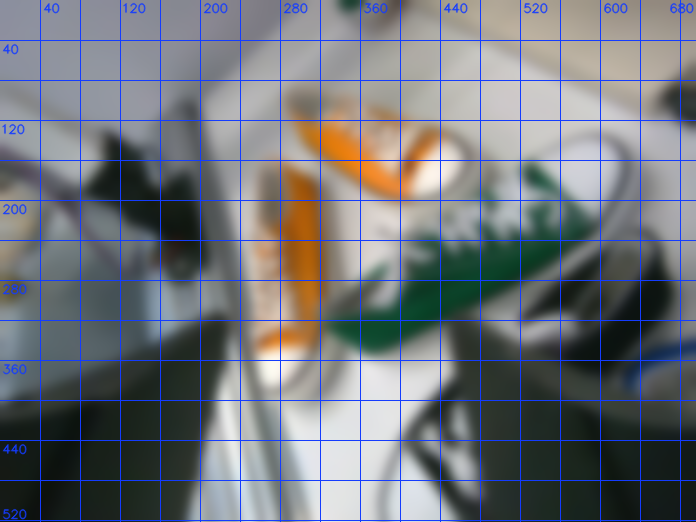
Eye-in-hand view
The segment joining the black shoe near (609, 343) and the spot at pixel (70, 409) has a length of 26.8 cm.
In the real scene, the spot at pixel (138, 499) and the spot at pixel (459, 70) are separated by 47.6 cm, point to point.
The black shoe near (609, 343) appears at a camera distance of 24.7 cm.
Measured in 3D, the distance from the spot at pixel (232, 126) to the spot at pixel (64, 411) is 65.1 cm.
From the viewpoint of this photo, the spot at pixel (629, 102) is 33.0 cm away.
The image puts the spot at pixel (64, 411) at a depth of 6.6 cm.
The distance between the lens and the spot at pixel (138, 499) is 8.4 cm.
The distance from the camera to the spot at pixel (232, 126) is 65.8 cm.
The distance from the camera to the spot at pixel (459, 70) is 45.3 cm.
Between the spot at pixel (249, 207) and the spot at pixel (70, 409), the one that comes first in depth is the spot at pixel (70, 409).
